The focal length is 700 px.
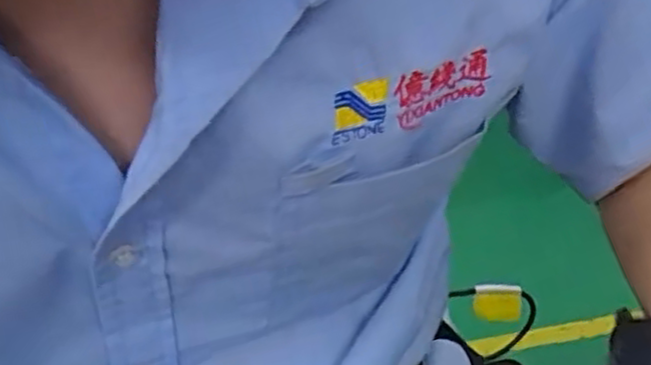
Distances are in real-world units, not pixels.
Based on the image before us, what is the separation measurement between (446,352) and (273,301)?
0.202m

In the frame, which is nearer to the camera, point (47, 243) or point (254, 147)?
point (254, 147)

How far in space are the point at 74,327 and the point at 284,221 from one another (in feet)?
0.336

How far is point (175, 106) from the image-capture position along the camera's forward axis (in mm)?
186

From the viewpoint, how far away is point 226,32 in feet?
0.601

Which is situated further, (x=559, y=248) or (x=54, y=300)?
(x=559, y=248)

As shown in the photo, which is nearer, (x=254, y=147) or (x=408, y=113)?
(x=254, y=147)

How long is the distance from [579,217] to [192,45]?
476 millimetres

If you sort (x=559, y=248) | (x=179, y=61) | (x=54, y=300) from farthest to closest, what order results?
(x=559, y=248) → (x=54, y=300) → (x=179, y=61)

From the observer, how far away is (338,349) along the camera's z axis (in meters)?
0.349

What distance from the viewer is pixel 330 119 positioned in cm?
23.1

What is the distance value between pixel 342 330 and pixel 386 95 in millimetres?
155

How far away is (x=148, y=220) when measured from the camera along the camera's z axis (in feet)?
0.816

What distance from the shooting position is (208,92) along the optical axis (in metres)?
0.185

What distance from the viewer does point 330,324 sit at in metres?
0.350

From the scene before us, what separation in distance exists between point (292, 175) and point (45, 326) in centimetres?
12.3

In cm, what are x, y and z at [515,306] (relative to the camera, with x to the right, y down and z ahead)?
(16.1, 10.6, 59.4)

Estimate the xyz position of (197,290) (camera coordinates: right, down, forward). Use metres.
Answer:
(-0.053, 0.044, 0.288)

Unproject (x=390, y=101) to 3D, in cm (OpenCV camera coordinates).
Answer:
(2.2, -2.8, 23.7)

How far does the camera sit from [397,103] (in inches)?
9.39

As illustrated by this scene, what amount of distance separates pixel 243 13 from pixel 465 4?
86 mm

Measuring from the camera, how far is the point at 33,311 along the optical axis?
0.873 feet

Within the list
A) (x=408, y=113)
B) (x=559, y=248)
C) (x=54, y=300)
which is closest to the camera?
(x=408, y=113)
